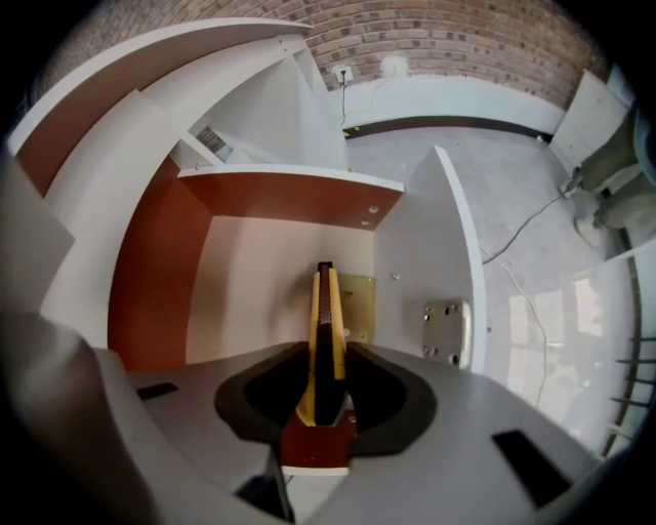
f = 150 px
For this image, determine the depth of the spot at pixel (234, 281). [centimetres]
20.0 cm
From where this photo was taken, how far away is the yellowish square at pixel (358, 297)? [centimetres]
19.6 cm
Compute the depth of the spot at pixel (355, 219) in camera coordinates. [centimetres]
21.4 cm
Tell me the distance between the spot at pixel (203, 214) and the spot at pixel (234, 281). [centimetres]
11.7 cm
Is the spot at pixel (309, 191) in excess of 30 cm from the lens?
Nope
